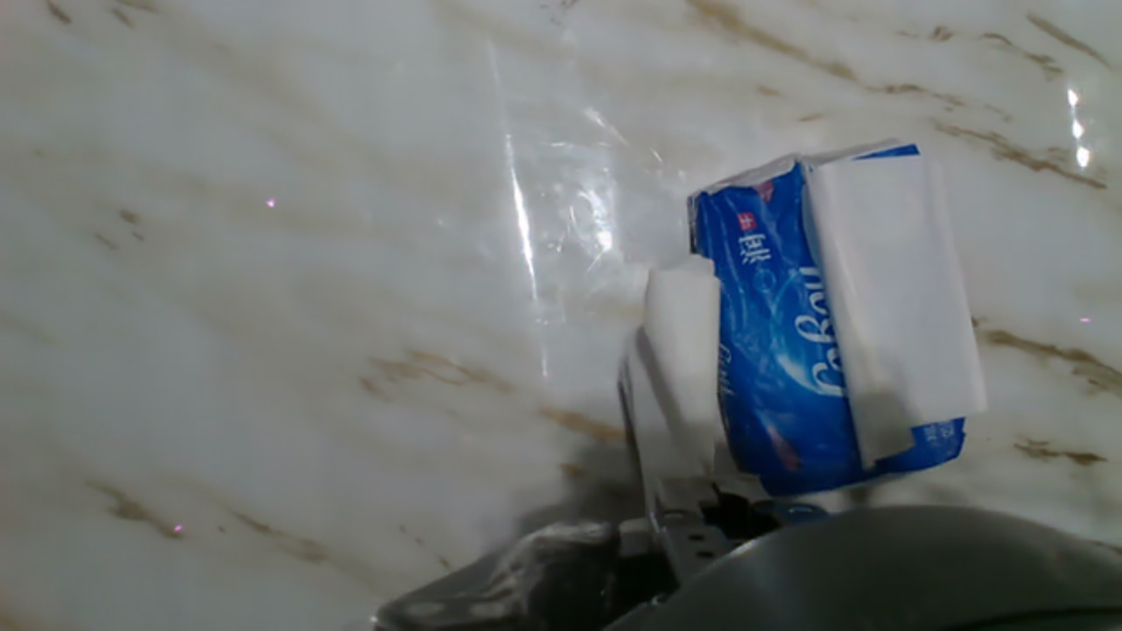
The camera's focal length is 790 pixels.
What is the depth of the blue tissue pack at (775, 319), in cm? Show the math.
Actual span ≈ 14.4 cm
Endpoints: (699, 191), (870, 477)
Span in the image = √((870 − 699)² + (477 − 191)²) = 333 px
Depth = focal length × actual span / span in the image = 790 × 14.4 / 333 = 34.2 cm
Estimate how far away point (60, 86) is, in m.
0.390
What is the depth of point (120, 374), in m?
0.390
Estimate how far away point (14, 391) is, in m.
0.390
